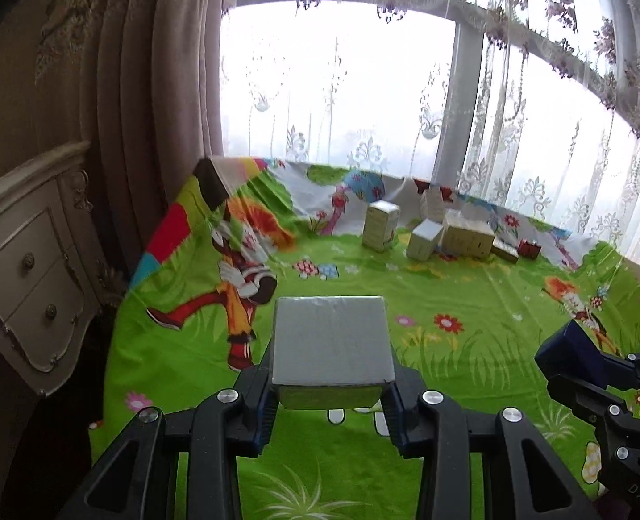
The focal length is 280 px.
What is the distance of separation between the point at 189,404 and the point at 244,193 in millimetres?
308

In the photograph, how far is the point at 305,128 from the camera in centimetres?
60.3

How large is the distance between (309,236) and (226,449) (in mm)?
407

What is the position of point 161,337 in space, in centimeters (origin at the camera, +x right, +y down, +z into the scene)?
(-14.1, 6.7, 20.8)

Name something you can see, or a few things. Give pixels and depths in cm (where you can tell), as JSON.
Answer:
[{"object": "green cartoon cloth", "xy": [445, 285], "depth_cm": 37.1}, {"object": "cream drawer cabinet", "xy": [25, 276]}, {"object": "pale grey box", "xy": [331, 341], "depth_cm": 8.9}]

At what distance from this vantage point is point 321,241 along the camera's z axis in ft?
1.461

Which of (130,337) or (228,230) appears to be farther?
(228,230)

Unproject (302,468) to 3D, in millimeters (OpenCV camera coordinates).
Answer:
(-14, 152, 160)

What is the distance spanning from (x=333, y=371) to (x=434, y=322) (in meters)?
0.261

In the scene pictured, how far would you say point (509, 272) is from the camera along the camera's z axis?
1.375 ft

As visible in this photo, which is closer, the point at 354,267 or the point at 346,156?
the point at 354,267

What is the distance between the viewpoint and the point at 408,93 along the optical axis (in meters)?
0.526

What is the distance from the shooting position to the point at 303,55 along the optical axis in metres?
0.511

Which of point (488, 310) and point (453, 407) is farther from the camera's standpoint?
point (488, 310)

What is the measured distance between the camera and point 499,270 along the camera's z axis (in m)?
0.415

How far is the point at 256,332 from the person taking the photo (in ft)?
0.887

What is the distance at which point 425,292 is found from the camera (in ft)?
1.159

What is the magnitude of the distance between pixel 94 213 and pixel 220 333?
450mm
